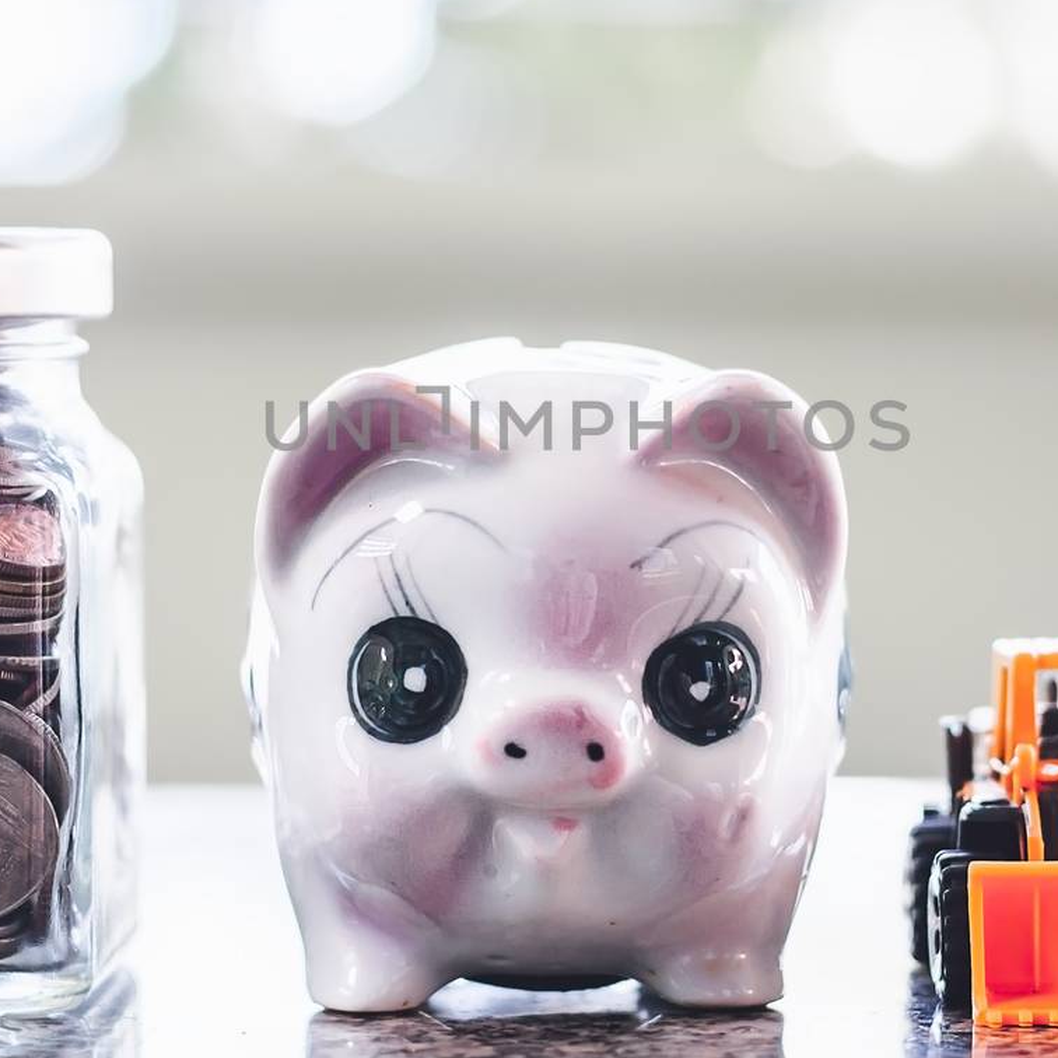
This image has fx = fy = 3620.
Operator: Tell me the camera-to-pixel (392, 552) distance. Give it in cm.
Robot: 43.9cm
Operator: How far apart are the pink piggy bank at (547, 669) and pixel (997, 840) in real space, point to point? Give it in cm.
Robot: 6.2cm
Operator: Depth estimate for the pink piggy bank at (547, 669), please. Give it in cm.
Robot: 43.2cm
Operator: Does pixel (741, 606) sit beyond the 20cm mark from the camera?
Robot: yes
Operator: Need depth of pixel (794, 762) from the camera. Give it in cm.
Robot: 44.5cm
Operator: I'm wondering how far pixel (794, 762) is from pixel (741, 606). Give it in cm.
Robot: 2.1cm
